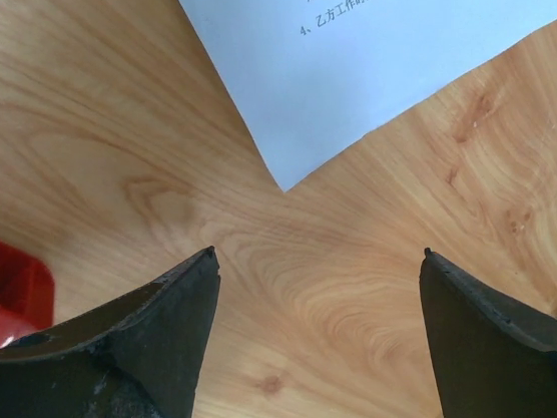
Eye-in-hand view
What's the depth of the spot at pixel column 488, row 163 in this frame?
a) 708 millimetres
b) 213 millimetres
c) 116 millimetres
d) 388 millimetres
b
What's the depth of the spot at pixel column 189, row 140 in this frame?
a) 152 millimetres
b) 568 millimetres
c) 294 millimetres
a
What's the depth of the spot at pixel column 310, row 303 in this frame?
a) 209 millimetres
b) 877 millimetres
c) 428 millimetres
a
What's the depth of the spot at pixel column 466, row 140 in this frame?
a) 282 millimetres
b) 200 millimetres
b
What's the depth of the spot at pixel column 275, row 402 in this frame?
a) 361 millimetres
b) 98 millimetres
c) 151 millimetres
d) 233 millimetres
d
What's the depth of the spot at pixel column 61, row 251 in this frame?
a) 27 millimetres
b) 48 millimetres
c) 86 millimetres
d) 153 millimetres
d
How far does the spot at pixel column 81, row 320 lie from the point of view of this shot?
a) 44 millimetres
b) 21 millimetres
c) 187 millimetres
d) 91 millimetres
d
